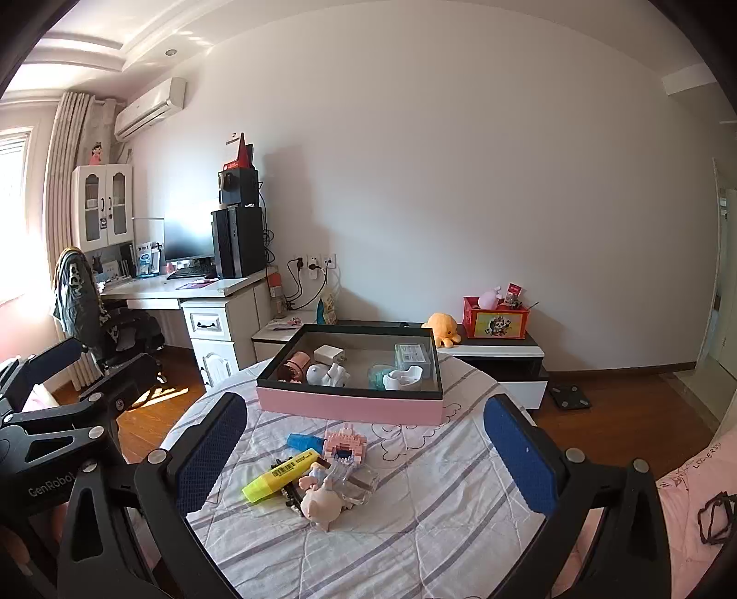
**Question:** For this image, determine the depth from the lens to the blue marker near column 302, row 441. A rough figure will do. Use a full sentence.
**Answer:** Measured from the camera, the blue marker near column 302, row 441 is 34 cm away.

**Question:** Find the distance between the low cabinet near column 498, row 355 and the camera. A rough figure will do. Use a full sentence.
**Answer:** The camera sees the low cabinet near column 498, row 355 at a depth of 122 cm.

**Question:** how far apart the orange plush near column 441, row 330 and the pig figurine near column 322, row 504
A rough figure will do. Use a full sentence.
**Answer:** The distance of the orange plush near column 441, row 330 from the pig figurine near column 322, row 504 is about 116 cm.

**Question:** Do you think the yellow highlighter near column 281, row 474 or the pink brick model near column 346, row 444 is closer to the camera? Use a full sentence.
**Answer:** Comparing the yellow highlighter near column 281, row 474 with the pink brick model near column 346, row 444, the nearer to the camera is the yellow highlighter.

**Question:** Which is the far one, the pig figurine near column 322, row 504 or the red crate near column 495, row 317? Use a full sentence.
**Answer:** Given the pig figurine near column 322, row 504 and the red crate near column 495, row 317, the farther one from the lens is the red crate.

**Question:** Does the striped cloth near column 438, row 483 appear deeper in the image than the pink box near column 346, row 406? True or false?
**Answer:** false

